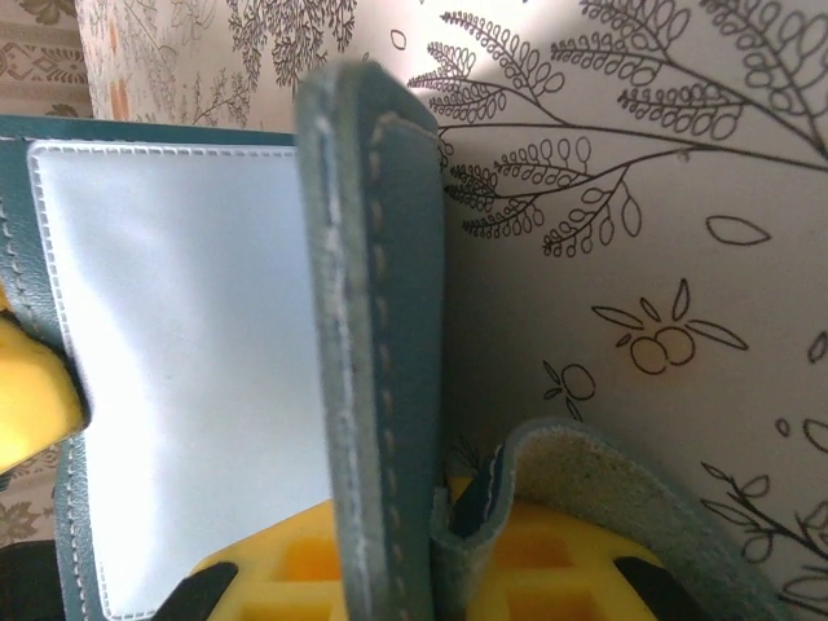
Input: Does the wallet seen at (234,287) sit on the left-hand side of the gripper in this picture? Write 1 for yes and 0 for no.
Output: 1
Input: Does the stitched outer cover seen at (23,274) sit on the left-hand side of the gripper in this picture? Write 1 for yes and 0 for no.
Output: 1
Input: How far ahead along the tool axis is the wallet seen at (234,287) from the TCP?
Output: 1.7 cm
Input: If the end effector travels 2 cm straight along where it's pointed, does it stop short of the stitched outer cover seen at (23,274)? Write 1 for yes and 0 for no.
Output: 0
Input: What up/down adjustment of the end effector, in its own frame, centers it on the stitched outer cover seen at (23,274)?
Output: up 4.2 cm
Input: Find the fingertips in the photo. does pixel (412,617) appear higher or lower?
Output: lower
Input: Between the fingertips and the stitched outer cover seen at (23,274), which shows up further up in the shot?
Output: the stitched outer cover seen at (23,274)
